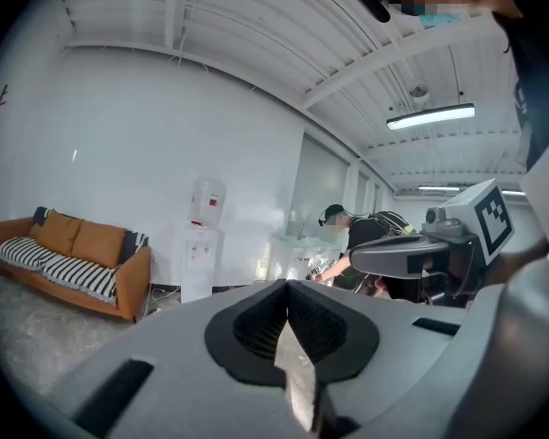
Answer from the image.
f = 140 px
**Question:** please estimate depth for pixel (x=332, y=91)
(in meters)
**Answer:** 1.330 m

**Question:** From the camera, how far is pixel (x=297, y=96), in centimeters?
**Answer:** 168.9 cm

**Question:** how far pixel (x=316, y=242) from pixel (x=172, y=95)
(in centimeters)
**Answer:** 283.0 cm

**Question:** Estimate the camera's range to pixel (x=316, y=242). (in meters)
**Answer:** 2.252 m

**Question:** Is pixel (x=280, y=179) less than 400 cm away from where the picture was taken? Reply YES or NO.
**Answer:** YES

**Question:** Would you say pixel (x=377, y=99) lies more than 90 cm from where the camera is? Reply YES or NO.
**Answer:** YES

